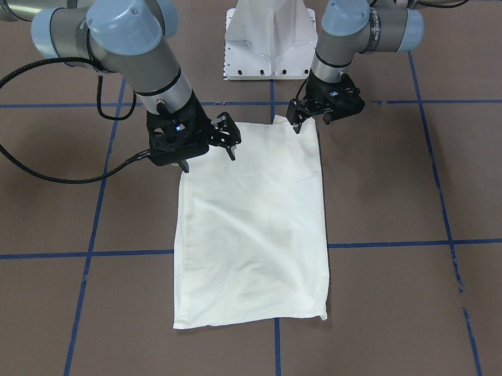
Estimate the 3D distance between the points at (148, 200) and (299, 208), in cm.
35.2
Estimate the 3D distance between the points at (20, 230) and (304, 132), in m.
0.672
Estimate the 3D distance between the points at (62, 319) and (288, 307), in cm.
45.3
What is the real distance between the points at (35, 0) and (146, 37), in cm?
33.8
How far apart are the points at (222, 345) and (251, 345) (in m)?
0.056
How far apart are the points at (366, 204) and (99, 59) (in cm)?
60.9
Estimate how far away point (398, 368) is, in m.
0.746
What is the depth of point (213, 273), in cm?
80.3
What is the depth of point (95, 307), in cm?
76.5
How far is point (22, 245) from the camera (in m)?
0.812
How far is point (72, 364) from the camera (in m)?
0.723
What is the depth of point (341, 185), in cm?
91.0
